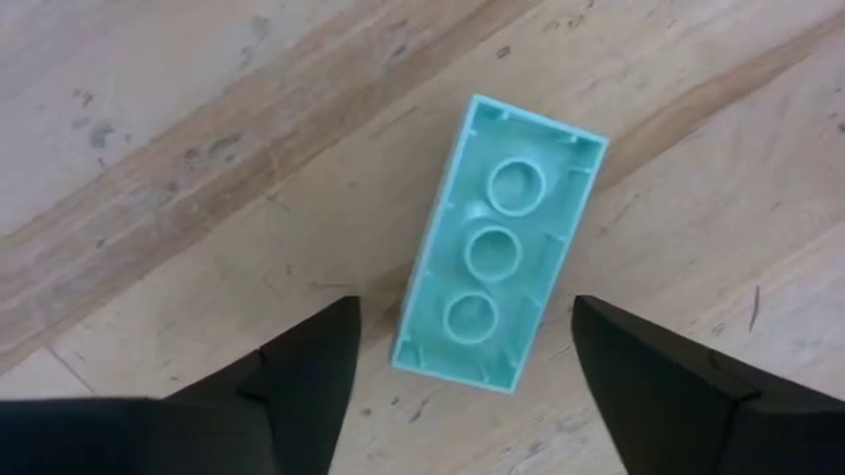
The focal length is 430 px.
sideways alignment to the small light-blue block at pixel <526, 158> (centimeters; use signs: + is right) = 1.1
distance from camera to the small light-blue block at pixel <526, 158> (centimeters) = 9.2
